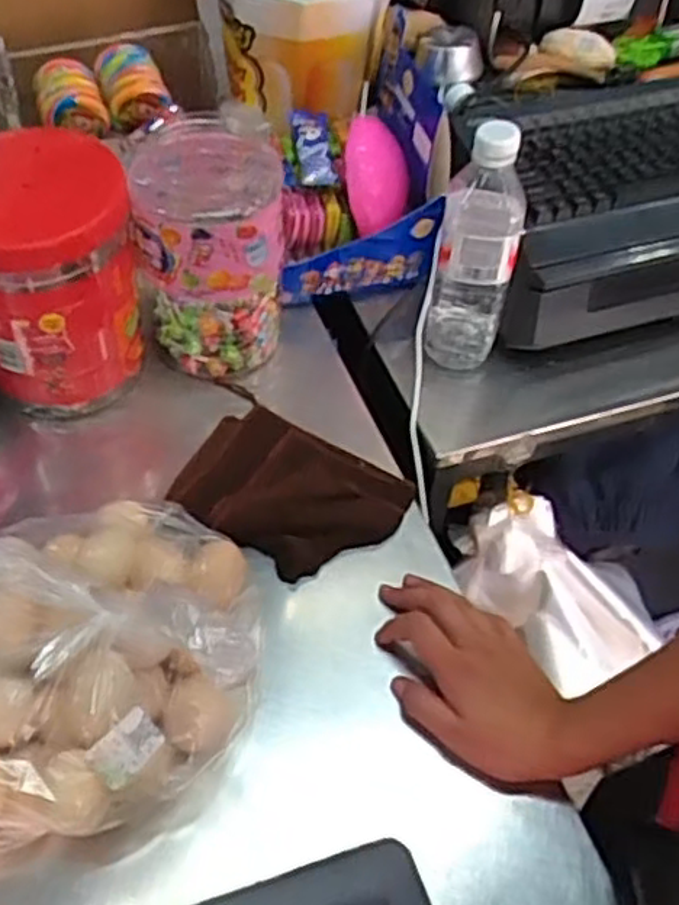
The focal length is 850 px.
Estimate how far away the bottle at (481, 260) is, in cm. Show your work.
Endpoints: (503, 120), (456, 372)
Actual size ≈ 21.7 cm
Size in the image = sqrt((503 - 456)^2 + (372 - 120)^2) = 256 px
Distance = focal length * actual size / size in the image = 850 * 21.7 / 256 = 72.1 cm
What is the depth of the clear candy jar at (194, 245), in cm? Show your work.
Endpoints: (198, 116), (230, 379)
Actual size ≈ 23.2 cm
Size in the image = sqrt((230 - 198)^2 + (379 - 116)^2) = 265 px
Distance = focal length * actual size / size in the image = 850 * 23.2 / 265 = 74.4 cm
